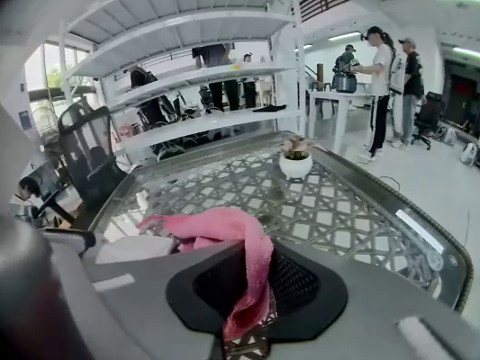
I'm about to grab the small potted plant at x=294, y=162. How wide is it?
57 mm.

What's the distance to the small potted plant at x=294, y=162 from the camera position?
233 mm.

